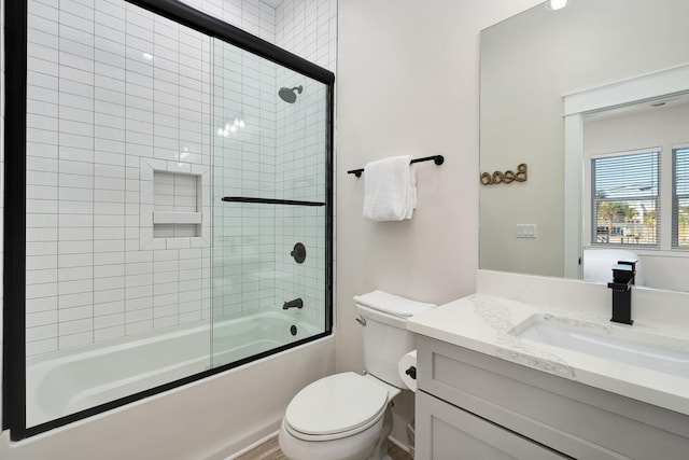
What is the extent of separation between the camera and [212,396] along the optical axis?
1416 millimetres

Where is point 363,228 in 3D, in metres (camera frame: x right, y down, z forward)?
(0.11, -0.01, 1.77)

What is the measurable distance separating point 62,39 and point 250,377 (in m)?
2.04

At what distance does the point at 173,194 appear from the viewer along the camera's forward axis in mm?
1977

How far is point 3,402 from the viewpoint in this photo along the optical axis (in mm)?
1002

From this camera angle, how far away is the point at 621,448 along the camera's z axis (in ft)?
1.97

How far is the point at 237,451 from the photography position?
1.49 metres

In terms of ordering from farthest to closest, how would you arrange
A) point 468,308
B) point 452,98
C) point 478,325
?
point 452,98
point 468,308
point 478,325

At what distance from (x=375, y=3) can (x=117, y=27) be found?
1500 mm

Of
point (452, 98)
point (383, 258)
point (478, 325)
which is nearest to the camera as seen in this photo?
point (478, 325)

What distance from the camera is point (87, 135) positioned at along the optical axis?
1680 millimetres

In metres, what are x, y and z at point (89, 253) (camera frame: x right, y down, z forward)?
(-1.44, 0.13, 1.69)

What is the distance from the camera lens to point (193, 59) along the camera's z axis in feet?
6.61

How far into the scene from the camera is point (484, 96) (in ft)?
4.07

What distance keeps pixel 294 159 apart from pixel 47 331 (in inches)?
64.1

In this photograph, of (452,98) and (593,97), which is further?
(452,98)

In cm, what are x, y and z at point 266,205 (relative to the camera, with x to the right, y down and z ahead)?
(-47, -15, 180)

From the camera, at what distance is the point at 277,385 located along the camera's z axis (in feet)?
5.41

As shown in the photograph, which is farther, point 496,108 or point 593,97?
point 496,108

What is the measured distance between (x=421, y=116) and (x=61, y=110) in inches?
74.5

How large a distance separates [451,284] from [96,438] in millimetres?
1538

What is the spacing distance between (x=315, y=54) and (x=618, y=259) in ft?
6.70

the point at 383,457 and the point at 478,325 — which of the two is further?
the point at 383,457
